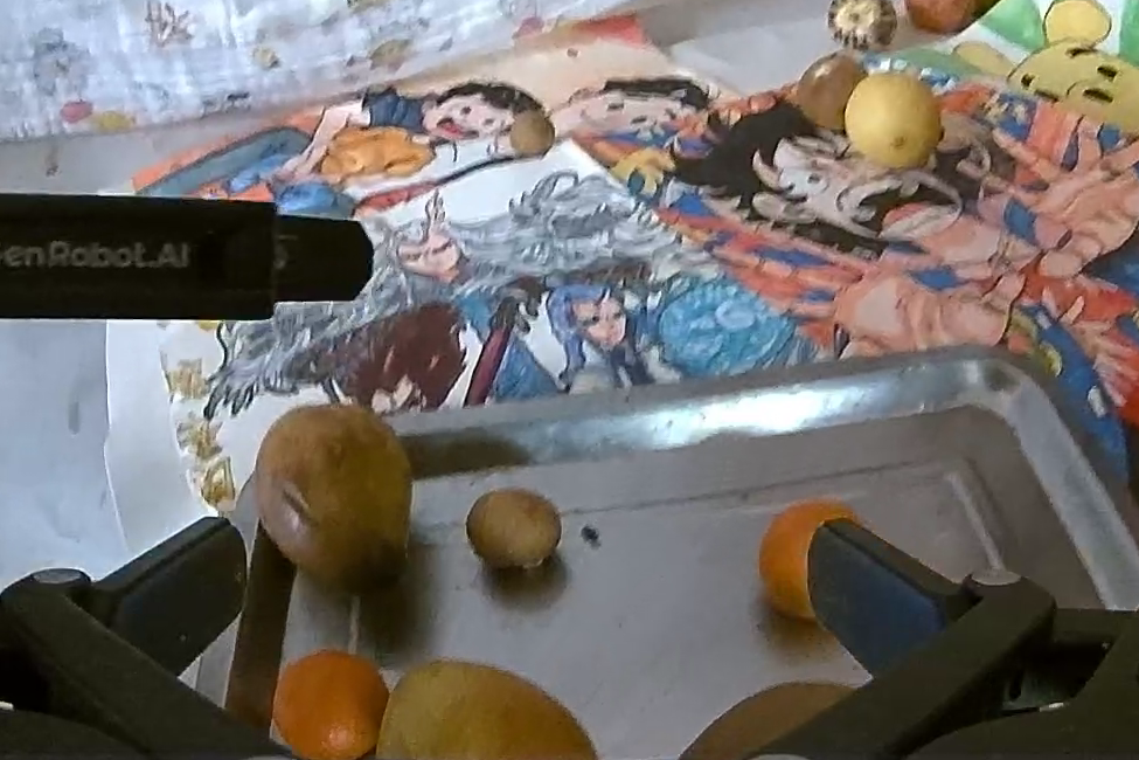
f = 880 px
The span of the small brown fruit at (513, 525) from edge to edge is 30mm.
The estimated depth of the small brown fruit at (513, 525) from the camera is 266mm.
